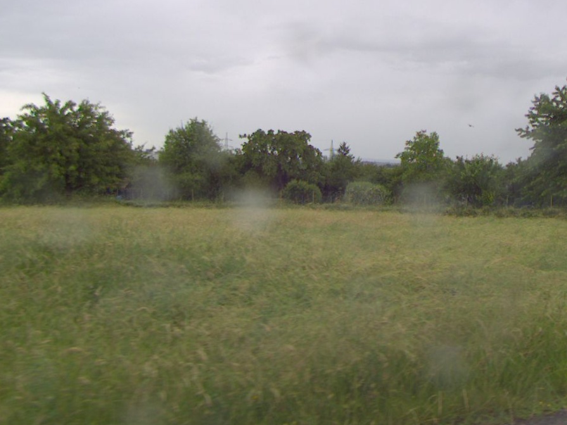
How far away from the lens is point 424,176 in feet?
179

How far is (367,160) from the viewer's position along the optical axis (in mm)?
56886

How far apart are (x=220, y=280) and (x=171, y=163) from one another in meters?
53.4

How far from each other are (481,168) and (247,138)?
83.3 ft

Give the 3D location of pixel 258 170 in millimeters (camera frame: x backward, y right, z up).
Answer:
(-58584, -2361, 3789)

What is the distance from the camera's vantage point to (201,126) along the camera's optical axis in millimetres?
61020

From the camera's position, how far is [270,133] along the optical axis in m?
55.4

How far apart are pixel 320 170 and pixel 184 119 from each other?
50.6 feet

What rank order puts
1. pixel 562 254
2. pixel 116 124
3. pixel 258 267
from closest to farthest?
pixel 258 267 < pixel 562 254 < pixel 116 124

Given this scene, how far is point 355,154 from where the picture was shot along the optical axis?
5950cm

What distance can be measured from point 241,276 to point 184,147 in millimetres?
53608

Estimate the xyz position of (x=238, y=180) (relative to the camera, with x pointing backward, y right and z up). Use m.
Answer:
(-56.55, -4.04, 2.84)

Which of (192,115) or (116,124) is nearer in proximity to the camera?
(116,124)

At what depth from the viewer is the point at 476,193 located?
117 feet

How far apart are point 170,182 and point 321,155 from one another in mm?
14565

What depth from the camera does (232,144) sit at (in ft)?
191

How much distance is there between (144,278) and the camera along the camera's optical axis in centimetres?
737

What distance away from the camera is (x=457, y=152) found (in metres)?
41.6

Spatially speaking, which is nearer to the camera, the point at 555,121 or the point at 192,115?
the point at 555,121

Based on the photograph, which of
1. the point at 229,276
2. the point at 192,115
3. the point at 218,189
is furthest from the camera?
the point at 192,115

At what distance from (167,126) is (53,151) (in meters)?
23.9

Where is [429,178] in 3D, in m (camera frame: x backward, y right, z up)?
(-52.08, 12.32, 2.76)
